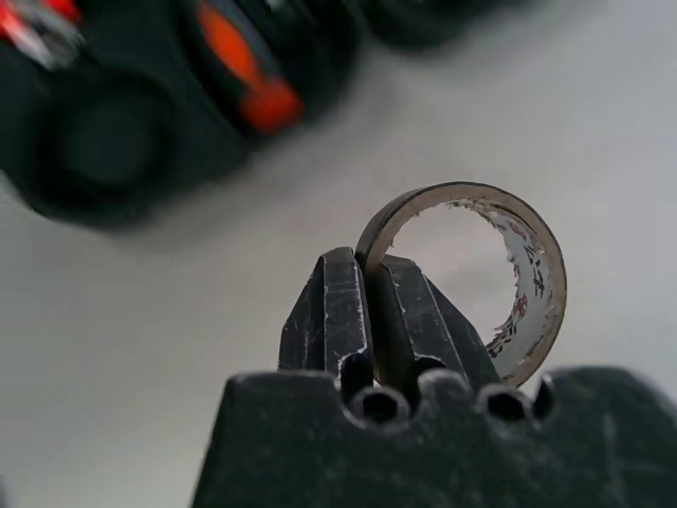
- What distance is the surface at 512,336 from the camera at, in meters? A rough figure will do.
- about 0.10 m
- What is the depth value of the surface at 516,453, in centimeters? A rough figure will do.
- about 5 cm
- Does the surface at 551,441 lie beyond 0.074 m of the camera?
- no
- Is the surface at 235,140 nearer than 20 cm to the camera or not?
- yes
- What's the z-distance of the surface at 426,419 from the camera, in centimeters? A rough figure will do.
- about 6 cm
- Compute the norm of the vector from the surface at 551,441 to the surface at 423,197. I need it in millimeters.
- about 53 mm
